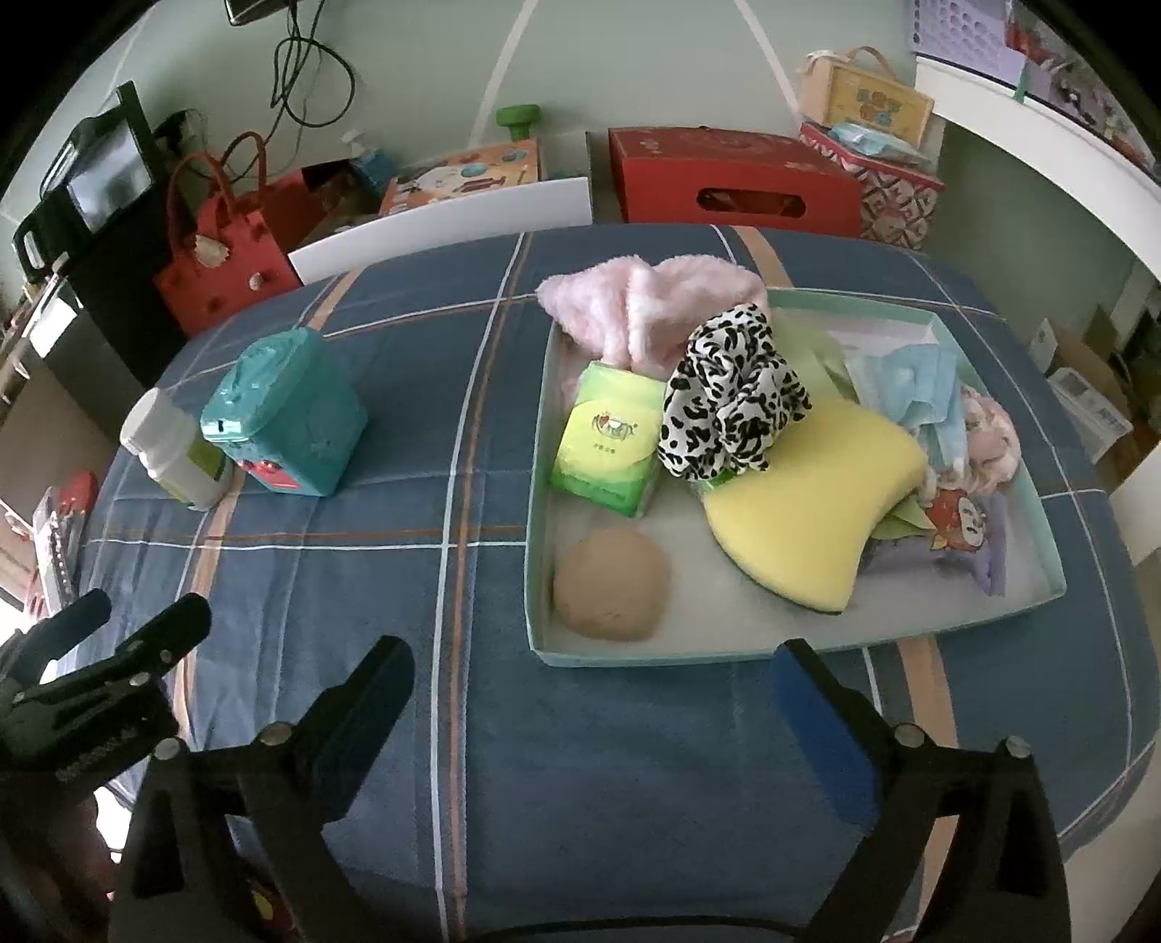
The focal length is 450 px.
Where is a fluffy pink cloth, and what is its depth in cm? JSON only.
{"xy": [639, 305], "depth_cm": 20.2}
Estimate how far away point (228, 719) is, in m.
0.176
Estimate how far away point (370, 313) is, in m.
0.348
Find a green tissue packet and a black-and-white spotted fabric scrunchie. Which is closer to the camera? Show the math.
Green tissue packet: pixel (610, 443), depth: about 19.7 cm
Black-and-white spotted fabric scrunchie: pixel (733, 392), depth: about 15.8 cm
Compare the depths: 15.8 < 19.7
Closer to the camera: black-and-white spotted fabric scrunchie
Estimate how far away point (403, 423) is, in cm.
26.8
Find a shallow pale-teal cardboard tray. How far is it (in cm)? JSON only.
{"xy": [541, 465], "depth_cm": 20.9}
